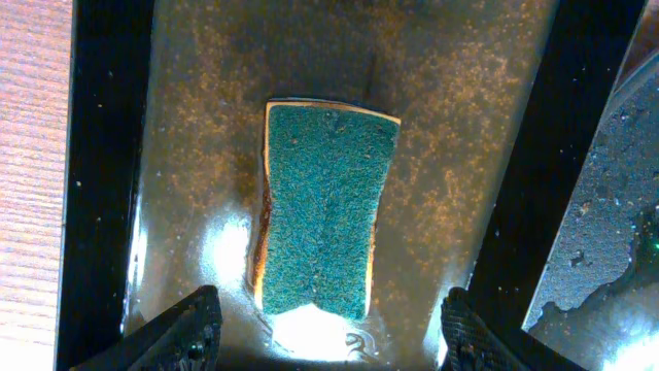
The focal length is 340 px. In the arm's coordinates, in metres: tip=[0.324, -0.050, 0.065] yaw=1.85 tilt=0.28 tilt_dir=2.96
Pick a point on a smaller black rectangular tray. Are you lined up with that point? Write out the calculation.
Smaller black rectangular tray: pixel (185, 123)
Where the gripper would land: (316, 247)
Gap right in the image: about -0.056 m
Gap up in the image: about 0.048 m
Image right, in the arm's axes = (cos(yaw), sin(yaw)) = (cos(1.85), sin(1.85)) = (-0.276, 0.961)
Image up, in the arm's axes = (-sin(yaw), cos(yaw)) = (-0.961, -0.276)
Move = gap right * image right + gap up * image up = -0.056 * (-0.276, 0.961) + 0.048 * (-0.961, -0.276) = (-0.031, -0.067) m
Goal = tip + move = (0.324, -0.050) + (-0.031, -0.067) = (0.293, -0.117) m
Distance to move = sqrt((-0.031)^2 + (-0.067)^2) = 0.074 m
Lined up (within 0.02 m)? 0.074 >= 0.02, so no
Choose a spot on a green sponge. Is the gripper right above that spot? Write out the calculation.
Green sponge: pixel (328, 206)
Where the gripper would land: (316, 247)
Gap right in the image: about 0.005 m
Gap up in the image: about 0.017 m
Image right, in the arm's axes = (cos(yaw), sin(yaw)) = (cos(1.85), sin(1.85)) = (-0.276, 0.961)
Image up, in the arm's axes = (-sin(yaw), cos(yaw)) = (-0.961, -0.276)
Move = gap right * image right + gap up * image up = 0.005 * (-0.276, 0.961) + 0.017 * (-0.961, -0.276) = (-0.018, 0.000) m
Goal = tip + move = (0.324, -0.050) + (-0.018, 0.000) = (0.306, -0.050) m
Distance to move = sqrt((-0.018)^2 + 0.000^2) = 0.018 m
Lined up (within 0.02 m)? 0.018 < 0.02, so yes
